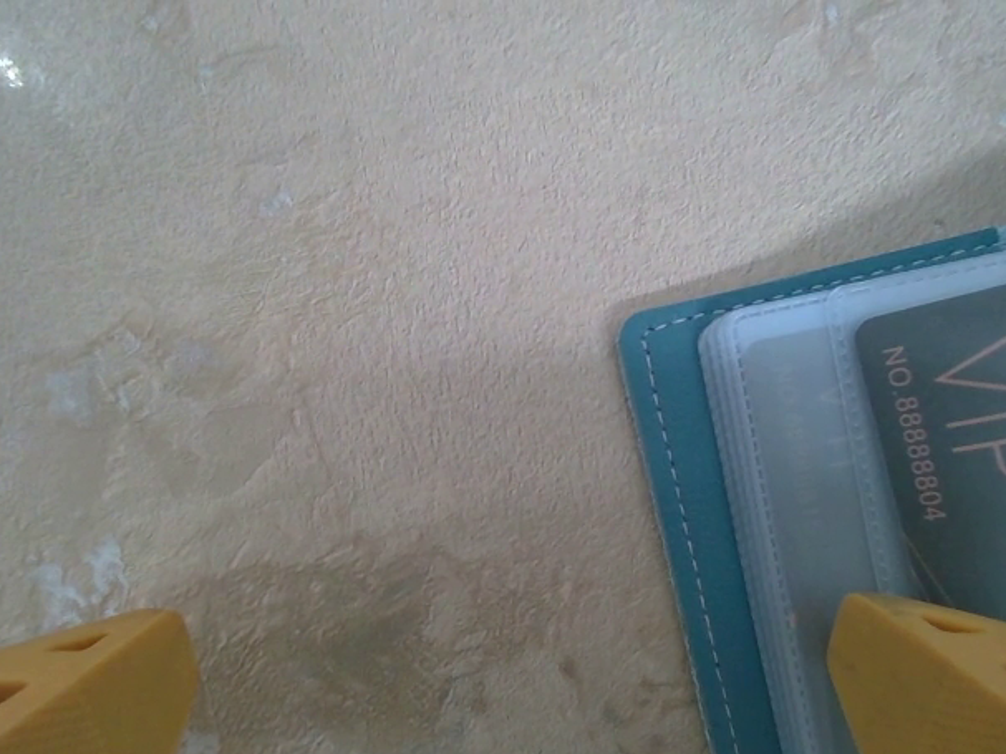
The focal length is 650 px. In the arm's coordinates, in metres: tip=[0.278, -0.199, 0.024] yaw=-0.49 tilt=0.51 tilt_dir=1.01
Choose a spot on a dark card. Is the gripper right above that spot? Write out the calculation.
Dark card: at (948, 365)
Going straight down, the gripper lands at: (501, 611)
Error right in the image ≈ 0.062 m
Error up in the image ≈ 0.039 m
Image right, in the arm's axes = (cos(yaw), sin(yaw)) = (cos(-0.49), sin(-0.49)) = (0.882, -0.471)
Image up, in the arm's axes = (-sin(yaw), cos(yaw)) = (0.471, 0.882)
Move = error right × image right + error up × image up = 0.062 × (0.882, -0.471) + 0.039 × (0.471, 0.882) = (0.073, 0.005) m
New position = tip + move = (0.278, -0.199) + (0.073, 0.005) = (0.351, -0.194) m
Distance to move = √(0.073² + 0.005²) = 0.073 m
Lined up (within 0.02 m)? 0.073 ≥ 0.02, so no
